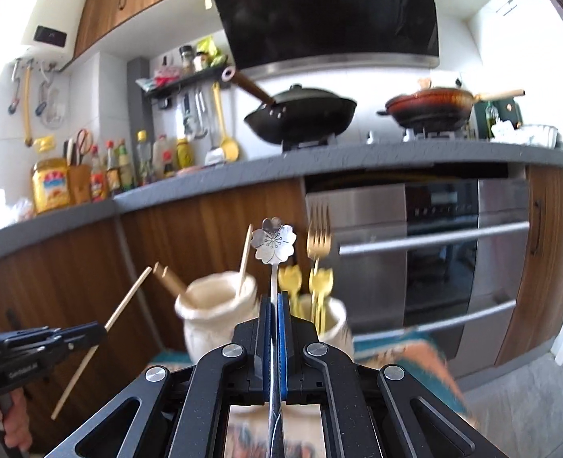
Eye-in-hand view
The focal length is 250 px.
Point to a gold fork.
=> x=318, y=237
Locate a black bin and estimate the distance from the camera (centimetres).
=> I don't see any black bin in this image.
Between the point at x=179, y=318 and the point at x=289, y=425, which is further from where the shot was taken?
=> That's the point at x=179, y=318.
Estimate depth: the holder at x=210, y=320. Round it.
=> The depth is 20 cm.
